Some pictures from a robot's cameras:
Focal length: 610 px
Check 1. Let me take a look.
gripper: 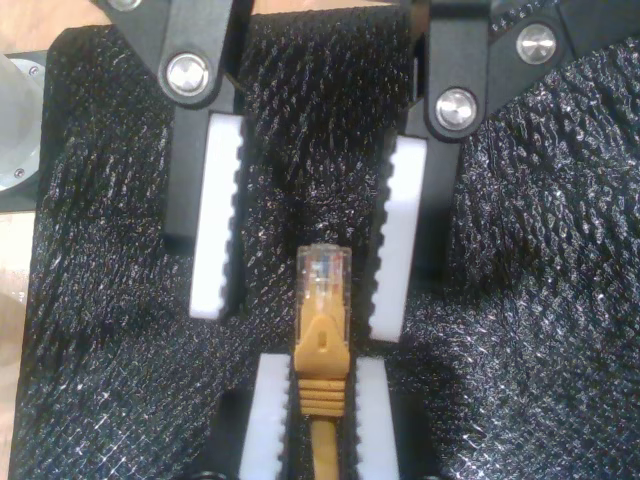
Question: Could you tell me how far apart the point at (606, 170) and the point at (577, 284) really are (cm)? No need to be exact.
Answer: Somewhere around 7 centimetres.

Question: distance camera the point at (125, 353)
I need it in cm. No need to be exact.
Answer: Its depth is about 38 centimetres.

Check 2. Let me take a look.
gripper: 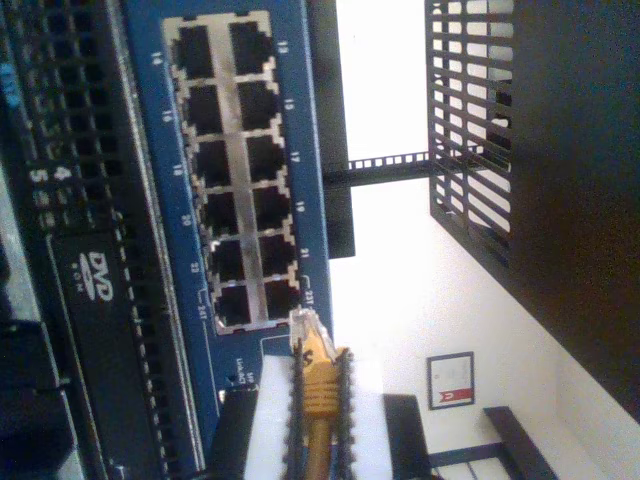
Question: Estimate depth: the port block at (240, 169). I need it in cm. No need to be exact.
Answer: The port block at (240, 169) sits about 17 centimetres away.

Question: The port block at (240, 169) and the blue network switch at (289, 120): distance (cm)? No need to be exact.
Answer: Just about 2 centimetres.

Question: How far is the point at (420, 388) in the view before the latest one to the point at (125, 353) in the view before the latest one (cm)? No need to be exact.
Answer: Somewhere around 18 centimetres.

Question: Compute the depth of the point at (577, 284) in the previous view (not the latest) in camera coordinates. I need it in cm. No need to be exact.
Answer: 35 centimetres from the camera.

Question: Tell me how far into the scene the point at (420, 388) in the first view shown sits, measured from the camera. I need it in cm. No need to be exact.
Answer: 35 centimetres.

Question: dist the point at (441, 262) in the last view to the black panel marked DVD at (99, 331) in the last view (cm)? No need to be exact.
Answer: Looks like 420 centimetres.

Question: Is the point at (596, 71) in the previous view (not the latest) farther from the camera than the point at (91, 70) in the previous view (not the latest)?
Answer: no

